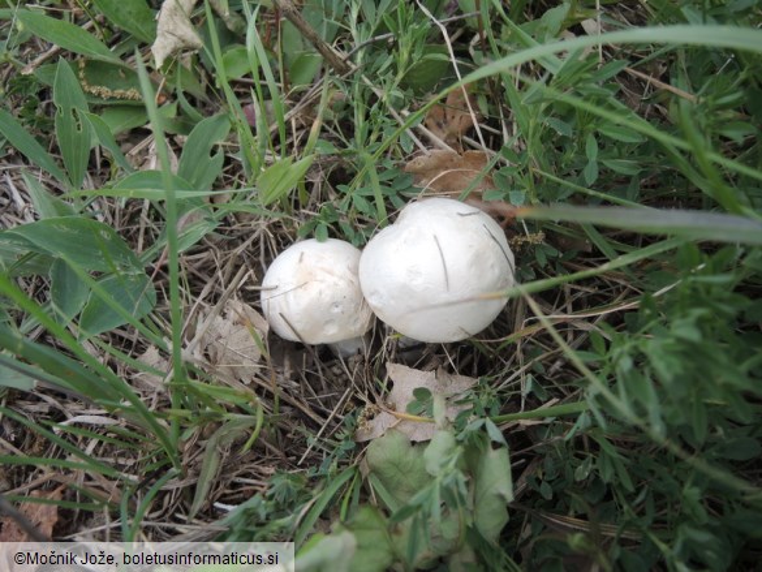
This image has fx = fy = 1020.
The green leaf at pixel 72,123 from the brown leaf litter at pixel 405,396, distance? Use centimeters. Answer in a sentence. The green leaf at pixel 72,123 and the brown leaf litter at pixel 405,396 sit about 20.1 cm from each other.
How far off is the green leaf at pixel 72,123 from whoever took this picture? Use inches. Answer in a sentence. Along the camera's viewing axis, the green leaf at pixel 72,123 is 18.8 in out.
